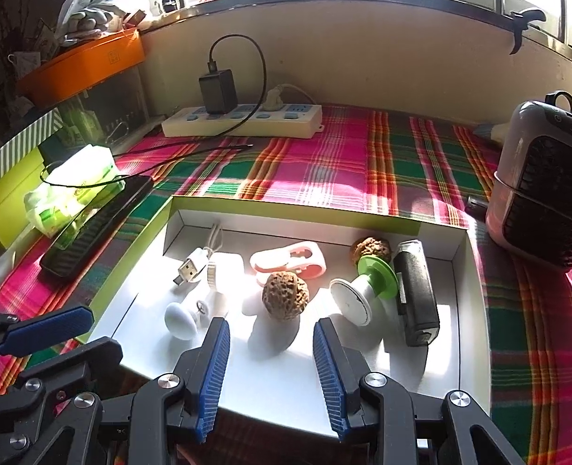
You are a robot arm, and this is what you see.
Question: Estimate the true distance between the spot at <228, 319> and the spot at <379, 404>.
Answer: Around 0.134 meters.

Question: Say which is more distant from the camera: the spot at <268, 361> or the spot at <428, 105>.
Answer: The spot at <428, 105>.

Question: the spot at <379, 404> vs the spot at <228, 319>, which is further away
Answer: The spot at <228, 319>.

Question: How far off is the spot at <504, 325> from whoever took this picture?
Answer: Around 0.157 meters.

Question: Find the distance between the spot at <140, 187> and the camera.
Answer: Around 0.302 meters.

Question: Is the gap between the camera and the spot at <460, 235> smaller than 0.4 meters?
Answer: Yes.

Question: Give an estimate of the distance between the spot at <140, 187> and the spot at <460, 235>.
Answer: Around 0.323 meters.

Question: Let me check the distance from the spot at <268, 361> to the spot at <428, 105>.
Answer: Around 0.460 meters.

